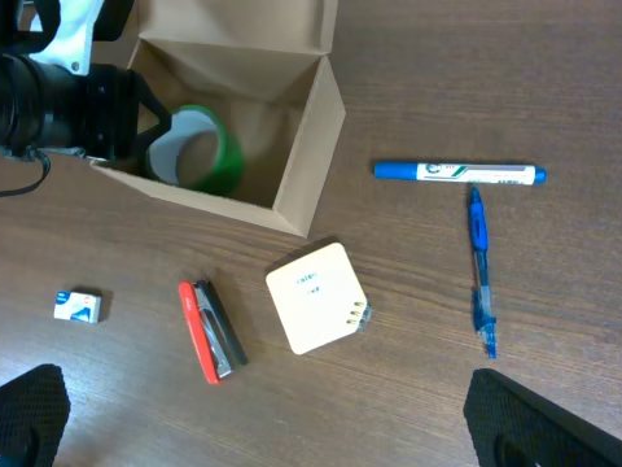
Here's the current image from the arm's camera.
What's the approach-axis offset to the blue pen seen at column 483, row 313 from the fingertips, in centimetres?

21.4 centimetres

Teleop check — nudging the hand 20 centimetres forward, would it still be short of the white-blue marker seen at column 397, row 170? (yes/no)

Yes

State the lateral offset of the blue pen seen at column 483, row 313 with respect to the gripper tips. Measure in centimetres.

17.5 centimetres right

